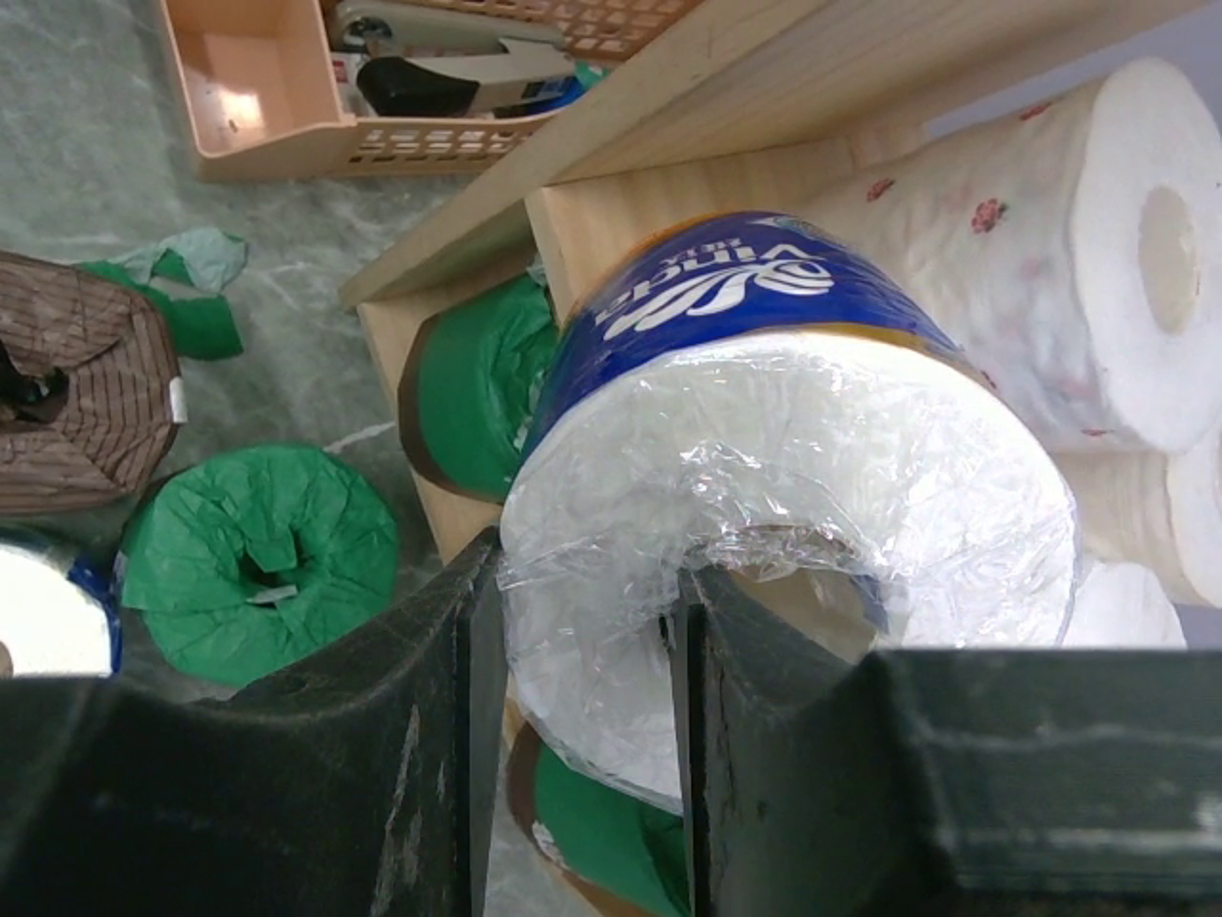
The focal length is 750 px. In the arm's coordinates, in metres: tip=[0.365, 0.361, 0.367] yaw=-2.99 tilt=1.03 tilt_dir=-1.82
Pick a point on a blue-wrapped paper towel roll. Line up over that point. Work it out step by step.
Blue-wrapped paper towel roll: at (757, 411)
Where the gripper would land: (335, 497)
Offset right in the image ≈ 0.001 m
Offset up in the image ≈ 0.022 m
Image right, in the arm's axes = (cos(yaw), sin(yaw)) = (cos(-2.99), sin(-2.99)) = (-0.989, -0.151)
Image up, in the arm's axes = (-sin(yaw), cos(yaw)) = (0.151, -0.989)
Move = offset right × image right + offset up × image up = 0.001 × (-0.989, -0.151) + 0.022 × (0.151, -0.989) = (0.002, -0.022) m
New position = tip + move = (0.365, 0.361) + (0.002, -0.022) = (0.367, 0.339) m
Length of the move = √(0.002² + (-0.022)²) = 0.022 m
Lined up already (within 0.02 m)? 0.022 ≥ 0.02, so no
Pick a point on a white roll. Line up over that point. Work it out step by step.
White roll: at (1054, 230)
Where the gripper would land: (335, 497)
Offset right in the image ≈ 0.112 m
Offset up in the image ≈ 0.075 m
Image right, in the arm's axes = (cos(yaw), sin(yaw)) = (cos(-2.99), sin(-2.99)) = (-0.989, -0.151)
Image up, in the arm's axes = (-sin(yaw), cos(yaw)) = (0.151, -0.989)
Move = offset right × image right + offset up × image up = 0.112 × (-0.989, -0.151) + 0.075 × (0.151, -0.989) = (-0.099, -0.091) m
New position = tip + move = (0.365, 0.361) + (-0.099, -0.091) = (0.266, 0.270) m
Length of the move = √((-0.099)² + (-0.091)²) = 0.134 m
Lined up already (within 0.02 m)? 0.134 ≥ 0.02, so no
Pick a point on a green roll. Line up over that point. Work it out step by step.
Green roll: at (260, 554)
Where the gripper would land: (335, 497)
Offset right in the image ≈ -0.031 m
Offset up in the image ≈ -0.026 m
Image right, in the arm's axes = (cos(yaw), sin(yaw)) = (cos(-2.99), sin(-2.99)) = (-0.989, -0.151)
Image up, in the arm's axes = (-sin(yaw), cos(yaw)) = (0.151, -0.989)
Move = offset right × image right + offset up × image up = -0.031 × (-0.989, -0.151) + (-0.026) × (0.151, -0.989) = (0.027, 0.030) m
New position = tip + move = (0.365, 0.361) + (0.027, 0.030) = (0.392, 0.391) m
Length of the move = √(0.027² + 0.030²) = 0.040 m
Lined up already (within 0.02 m)? 0.040 ≥ 0.02, so no
